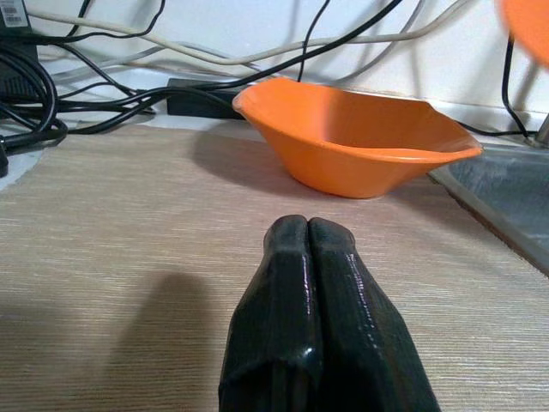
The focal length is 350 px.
Straight-line distance, the surface at <33, 154> to the surface at <38, 305>? Use inches. Roughly is fine. Reply in plain English.
=> The straight-line distance between the surface at <33, 154> and the surface at <38, 305> is 7 in.
Straight-line distance, the surface at <137, 135> to the surface at <311, 23>? Use inches. Roughly is fine. Reply in plain English.
=> The straight-line distance between the surface at <137, 135> and the surface at <311, 23> is 10 in.
Straight-line distance, the surface at <67, 233> to the surface at <436, 312>? Use inches. Roughly is fine. Reply in plain English.
=> The straight-line distance between the surface at <67, 233> and the surface at <436, 312> is 8 in.
For this image, is the surface at <33, 154> less than 17 in away from the camera? (yes/no)
=> yes
What's the distance from my viewpoint to the surface at <67, 233>? Use inches. Roughly is fine. Reply in plain English.
=> The camera sees the surface at <67, 233> at a depth of 8 in.
